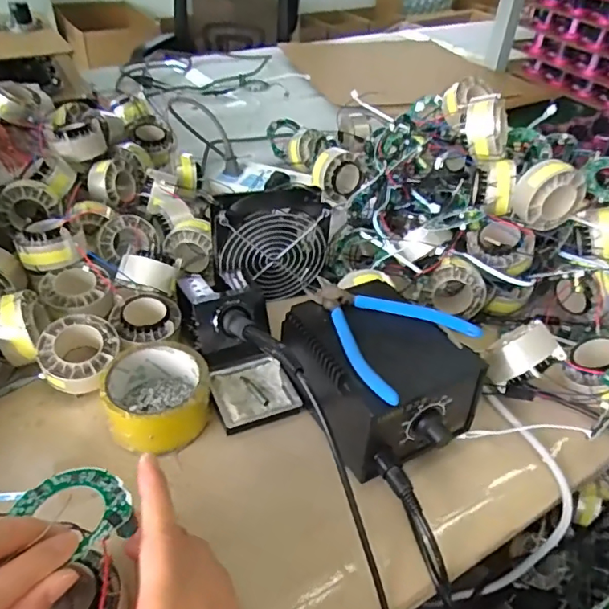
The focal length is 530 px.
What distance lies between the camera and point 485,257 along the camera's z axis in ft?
1.816

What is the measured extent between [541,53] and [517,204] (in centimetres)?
101.9

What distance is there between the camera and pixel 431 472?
17.40 inches

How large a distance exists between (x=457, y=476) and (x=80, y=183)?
54.3 cm

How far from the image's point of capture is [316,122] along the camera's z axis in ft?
3.333

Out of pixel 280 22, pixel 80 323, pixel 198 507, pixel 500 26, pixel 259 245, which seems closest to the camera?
pixel 198 507

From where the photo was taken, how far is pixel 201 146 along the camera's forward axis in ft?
2.850

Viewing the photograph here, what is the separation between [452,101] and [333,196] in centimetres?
18.9

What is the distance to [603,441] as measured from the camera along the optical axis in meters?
0.472

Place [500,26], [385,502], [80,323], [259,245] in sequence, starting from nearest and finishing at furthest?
[385,502], [80,323], [259,245], [500,26]

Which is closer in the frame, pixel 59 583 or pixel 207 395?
pixel 59 583

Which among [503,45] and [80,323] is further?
[503,45]

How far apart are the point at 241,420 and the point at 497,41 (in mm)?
1245

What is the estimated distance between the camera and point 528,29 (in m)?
1.299

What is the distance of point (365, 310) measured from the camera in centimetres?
45.5

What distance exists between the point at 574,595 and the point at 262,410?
56.4 cm

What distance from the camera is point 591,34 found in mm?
1194

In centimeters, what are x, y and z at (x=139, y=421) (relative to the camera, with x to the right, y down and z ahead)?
(-12.7, 9.0, 40.6)

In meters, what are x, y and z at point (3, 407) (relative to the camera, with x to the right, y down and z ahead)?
(-0.263, 0.090, 0.459)

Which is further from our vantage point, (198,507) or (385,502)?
(385,502)

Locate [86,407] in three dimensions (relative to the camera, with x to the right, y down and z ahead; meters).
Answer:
(-0.196, 0.093, 0.472)

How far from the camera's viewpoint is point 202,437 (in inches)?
17.81

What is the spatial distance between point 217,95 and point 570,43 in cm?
84.0
